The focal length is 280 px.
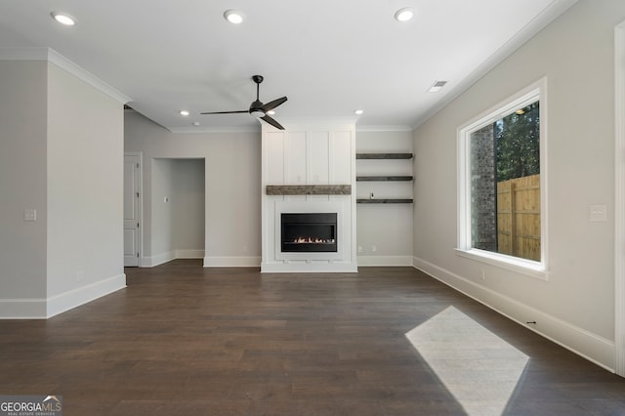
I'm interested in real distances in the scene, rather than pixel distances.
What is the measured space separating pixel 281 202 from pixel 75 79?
334 centimetres

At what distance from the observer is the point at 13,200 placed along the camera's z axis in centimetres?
301

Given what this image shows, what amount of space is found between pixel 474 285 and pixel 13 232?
5.38m

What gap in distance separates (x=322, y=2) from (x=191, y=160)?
5.30 m

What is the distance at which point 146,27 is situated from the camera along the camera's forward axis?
8.55 ft

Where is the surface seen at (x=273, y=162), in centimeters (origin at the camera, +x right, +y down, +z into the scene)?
(-74, -87, 530)

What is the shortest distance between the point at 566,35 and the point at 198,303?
178 inches

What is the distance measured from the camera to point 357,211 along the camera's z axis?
18.9 ft

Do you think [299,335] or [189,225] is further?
[189,225]

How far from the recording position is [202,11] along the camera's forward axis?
7.85 feet

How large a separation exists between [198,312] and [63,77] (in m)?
3.15

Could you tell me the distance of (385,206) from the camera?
5742 mm

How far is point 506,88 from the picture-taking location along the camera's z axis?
3025mm

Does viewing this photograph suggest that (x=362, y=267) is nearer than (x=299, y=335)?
No

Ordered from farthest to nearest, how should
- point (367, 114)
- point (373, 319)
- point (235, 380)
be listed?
point (367, 114), point (373, 319), point (235, 380)

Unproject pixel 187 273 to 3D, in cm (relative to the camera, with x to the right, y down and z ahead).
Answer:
(-228, 121, 511)

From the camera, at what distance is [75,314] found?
10.2 feet

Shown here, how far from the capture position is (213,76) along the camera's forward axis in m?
3.57

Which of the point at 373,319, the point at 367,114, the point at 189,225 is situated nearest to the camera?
the point at 373,319

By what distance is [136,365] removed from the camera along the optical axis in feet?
6.72

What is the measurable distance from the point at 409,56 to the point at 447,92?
1.32m

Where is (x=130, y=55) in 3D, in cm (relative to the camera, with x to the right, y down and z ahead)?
(-202, -170, 309)

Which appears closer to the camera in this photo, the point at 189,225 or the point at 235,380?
the point at 235,380
